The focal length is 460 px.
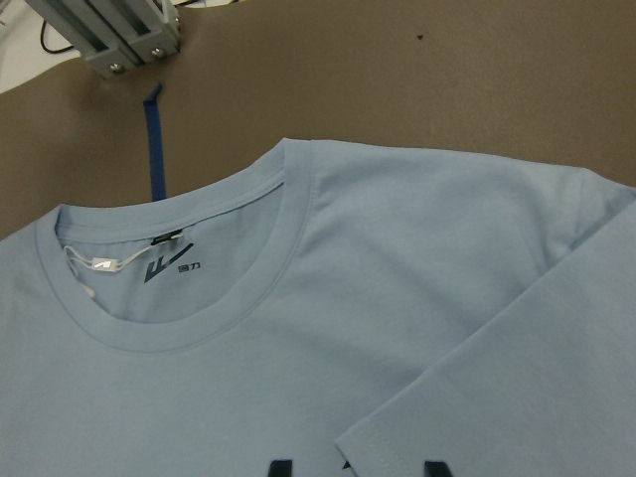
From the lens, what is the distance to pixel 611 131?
243mm

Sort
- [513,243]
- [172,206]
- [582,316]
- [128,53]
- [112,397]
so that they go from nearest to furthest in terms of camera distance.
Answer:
1. [582,316]
2. [513,243]
3. [112,397]
4. [172,206]
5. [128,53]

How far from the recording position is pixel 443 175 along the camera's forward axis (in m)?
0.255

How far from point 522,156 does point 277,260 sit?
0.147 metres

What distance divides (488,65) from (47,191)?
303mm

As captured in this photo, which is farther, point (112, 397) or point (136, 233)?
point (136, 233)

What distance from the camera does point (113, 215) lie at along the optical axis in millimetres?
302

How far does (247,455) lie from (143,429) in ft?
0.207

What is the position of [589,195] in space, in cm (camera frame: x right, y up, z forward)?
(13.7, 2.1, 23.2)

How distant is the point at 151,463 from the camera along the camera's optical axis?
0.248 m

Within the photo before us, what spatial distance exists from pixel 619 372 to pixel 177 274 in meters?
0.235

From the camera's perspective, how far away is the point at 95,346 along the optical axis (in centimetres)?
27.6

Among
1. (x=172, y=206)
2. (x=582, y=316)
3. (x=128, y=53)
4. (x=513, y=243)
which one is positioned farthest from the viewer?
(x=128, y=53)

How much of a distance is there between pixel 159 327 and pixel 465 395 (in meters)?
0.173

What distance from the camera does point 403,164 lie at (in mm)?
263

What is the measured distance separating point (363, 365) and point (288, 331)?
0.145ft

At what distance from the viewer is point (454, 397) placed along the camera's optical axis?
0.219 metres

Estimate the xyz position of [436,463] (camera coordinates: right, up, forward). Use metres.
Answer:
(0.055, -0.105, 0.213)

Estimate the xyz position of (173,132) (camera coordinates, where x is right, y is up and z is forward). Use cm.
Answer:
(-9.9, 7.1, 31.0)

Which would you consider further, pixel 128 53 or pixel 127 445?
pixel 128 53

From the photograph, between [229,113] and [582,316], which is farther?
[229,113]

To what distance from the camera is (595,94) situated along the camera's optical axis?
0.250 metres

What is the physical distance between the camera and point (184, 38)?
32.7cm
